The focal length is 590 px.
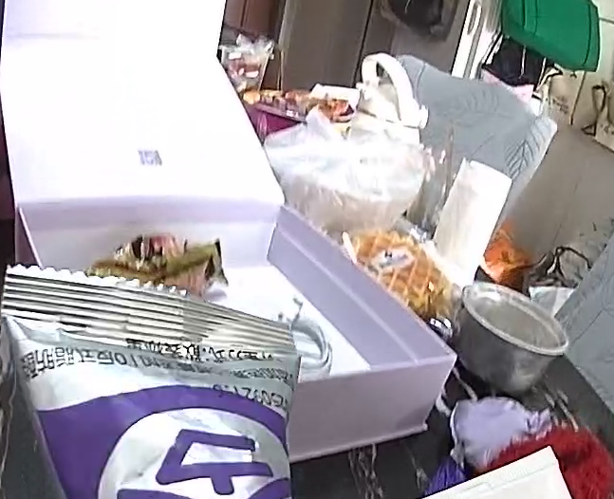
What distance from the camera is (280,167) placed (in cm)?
51.3

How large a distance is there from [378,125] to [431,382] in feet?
1.370

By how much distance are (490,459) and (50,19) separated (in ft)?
1.700

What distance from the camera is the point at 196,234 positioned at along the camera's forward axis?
466 mm

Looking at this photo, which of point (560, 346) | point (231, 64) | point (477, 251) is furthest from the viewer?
point (231, 64)

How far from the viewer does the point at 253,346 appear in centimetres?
10.6

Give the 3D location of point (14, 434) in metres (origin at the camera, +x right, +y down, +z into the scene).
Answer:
(-0.151, 0.093, 0.263)

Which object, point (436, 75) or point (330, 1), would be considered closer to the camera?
point (436, 75)

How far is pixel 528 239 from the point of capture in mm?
2428

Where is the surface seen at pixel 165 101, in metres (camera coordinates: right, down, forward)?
(-0.119, -0.138, 0.509)

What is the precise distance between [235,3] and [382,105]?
3567mm

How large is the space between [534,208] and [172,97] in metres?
2.183

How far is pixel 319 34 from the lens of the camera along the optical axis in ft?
11.581

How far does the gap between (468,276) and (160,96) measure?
13.24 inches

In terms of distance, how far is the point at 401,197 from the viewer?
0.521 m

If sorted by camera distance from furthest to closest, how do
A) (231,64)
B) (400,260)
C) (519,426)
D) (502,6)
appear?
(502,6)
(231,64)
(400,260)
(519,426)

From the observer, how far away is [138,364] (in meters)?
0.092

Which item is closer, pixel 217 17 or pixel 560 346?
pixel 560 346

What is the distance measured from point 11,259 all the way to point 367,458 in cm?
30.6

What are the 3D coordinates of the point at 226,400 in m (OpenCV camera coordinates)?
(-0.013, 0.025, 0.093)

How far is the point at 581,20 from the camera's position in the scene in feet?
6.221

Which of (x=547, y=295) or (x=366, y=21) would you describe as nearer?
(x=547, y=295)

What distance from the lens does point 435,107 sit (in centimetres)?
103.1
